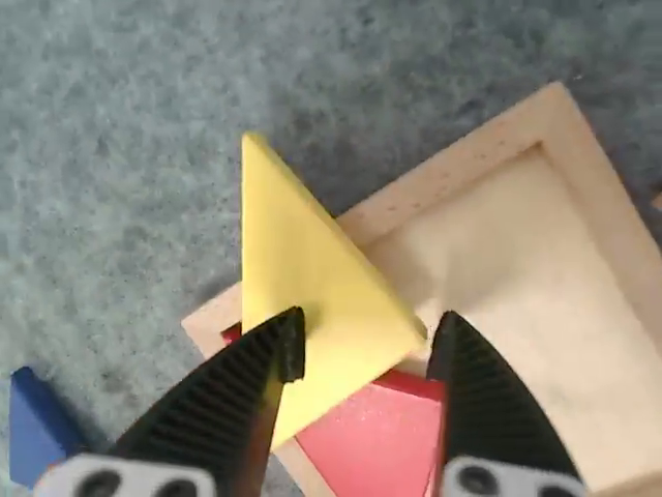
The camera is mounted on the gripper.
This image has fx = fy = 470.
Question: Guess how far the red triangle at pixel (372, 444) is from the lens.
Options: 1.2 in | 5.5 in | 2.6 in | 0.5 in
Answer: 5.5 in

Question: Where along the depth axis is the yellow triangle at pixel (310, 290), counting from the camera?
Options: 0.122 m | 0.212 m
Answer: 0.122 m

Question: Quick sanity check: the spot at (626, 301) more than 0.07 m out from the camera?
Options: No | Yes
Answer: Yes

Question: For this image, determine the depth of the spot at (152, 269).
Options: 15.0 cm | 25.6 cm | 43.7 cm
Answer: 15.0 cm

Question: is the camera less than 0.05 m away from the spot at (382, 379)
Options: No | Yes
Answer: No

